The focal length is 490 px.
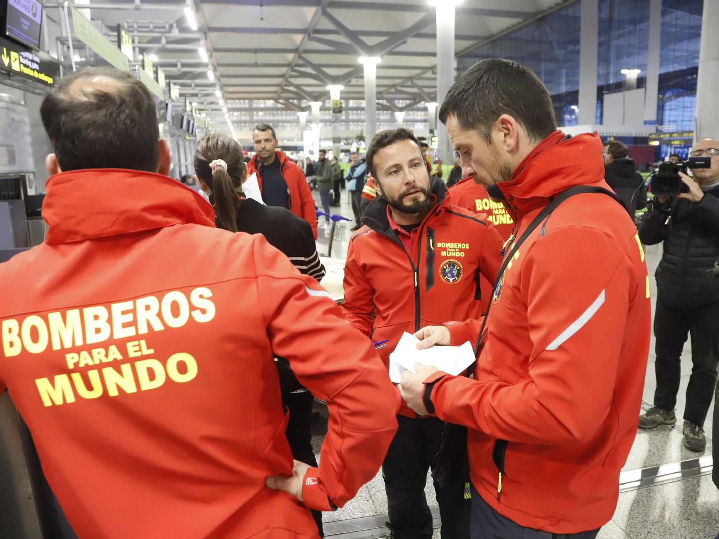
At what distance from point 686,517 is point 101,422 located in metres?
2.90

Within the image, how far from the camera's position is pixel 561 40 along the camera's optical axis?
21.7 m

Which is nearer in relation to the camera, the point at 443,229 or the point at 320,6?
the point at 443,229

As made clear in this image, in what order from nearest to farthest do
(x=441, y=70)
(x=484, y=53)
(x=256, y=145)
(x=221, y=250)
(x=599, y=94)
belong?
(x=221, y=250)
(x=256, y=145)
(x=441, y=70)
(x=599, y=94)
(x=484, y=53)

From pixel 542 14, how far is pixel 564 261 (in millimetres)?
24601

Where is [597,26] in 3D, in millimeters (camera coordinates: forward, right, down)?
(19982, 9795, -10021)

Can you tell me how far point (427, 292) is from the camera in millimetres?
2126

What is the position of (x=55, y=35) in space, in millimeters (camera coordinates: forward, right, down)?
(8418, -5136, -3958)

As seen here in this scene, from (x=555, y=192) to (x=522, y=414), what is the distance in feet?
1.75

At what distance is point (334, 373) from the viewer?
957 millimetres

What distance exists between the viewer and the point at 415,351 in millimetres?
1509

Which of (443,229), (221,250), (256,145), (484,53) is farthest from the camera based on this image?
(484,53)

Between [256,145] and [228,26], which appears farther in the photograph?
[228,26]

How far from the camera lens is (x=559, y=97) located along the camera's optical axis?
23.8 m

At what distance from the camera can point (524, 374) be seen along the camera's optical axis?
1.21 meters

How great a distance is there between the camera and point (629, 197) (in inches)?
214

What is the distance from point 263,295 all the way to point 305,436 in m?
1.66

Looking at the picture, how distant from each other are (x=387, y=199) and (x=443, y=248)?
35cm

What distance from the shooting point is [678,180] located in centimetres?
300

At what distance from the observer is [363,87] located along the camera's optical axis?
39159 millimetres

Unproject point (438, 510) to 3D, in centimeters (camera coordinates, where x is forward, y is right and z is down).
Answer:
(268, 43, 132)

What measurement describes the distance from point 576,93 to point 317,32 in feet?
40.4

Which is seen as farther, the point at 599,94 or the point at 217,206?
the point at 599,94
